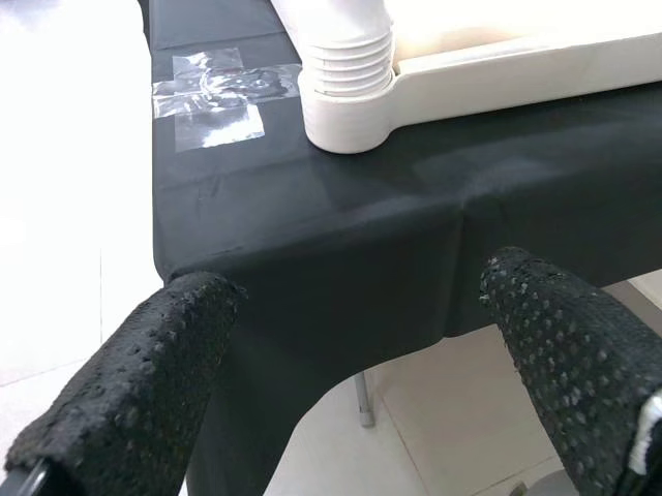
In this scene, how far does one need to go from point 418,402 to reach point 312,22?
0.753m

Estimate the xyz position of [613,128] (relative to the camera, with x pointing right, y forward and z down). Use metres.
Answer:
(0.205, 0.307, -0.089)

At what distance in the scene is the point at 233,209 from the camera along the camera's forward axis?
250mm

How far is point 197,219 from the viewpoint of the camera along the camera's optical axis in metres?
0.247

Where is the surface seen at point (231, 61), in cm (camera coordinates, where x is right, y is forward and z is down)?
(-9.2, 36.9, -16.6)

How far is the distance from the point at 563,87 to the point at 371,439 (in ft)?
2.213

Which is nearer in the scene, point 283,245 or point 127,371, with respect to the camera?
point 127,371

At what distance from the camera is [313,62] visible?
0.215m

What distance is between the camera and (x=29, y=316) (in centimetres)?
92.6

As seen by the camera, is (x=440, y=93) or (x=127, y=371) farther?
(x=440, y=93)

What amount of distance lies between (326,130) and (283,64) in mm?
146

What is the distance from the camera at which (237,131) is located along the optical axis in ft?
0.979

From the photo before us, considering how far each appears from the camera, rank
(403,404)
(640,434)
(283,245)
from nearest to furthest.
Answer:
1. (640,434)
2. (283,245)
3. (403,404)

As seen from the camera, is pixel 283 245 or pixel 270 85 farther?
pixel 270 85

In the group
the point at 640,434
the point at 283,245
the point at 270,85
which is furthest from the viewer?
the point at 270,85

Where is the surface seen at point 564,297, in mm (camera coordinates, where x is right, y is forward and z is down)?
(41, 75, 8)

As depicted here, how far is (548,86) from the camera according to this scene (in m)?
0.292

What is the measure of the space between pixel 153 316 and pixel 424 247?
0.222 m

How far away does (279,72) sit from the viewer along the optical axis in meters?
0.355

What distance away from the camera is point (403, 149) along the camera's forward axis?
0.284 m

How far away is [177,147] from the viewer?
288mm

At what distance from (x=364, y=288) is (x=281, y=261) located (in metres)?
0.066
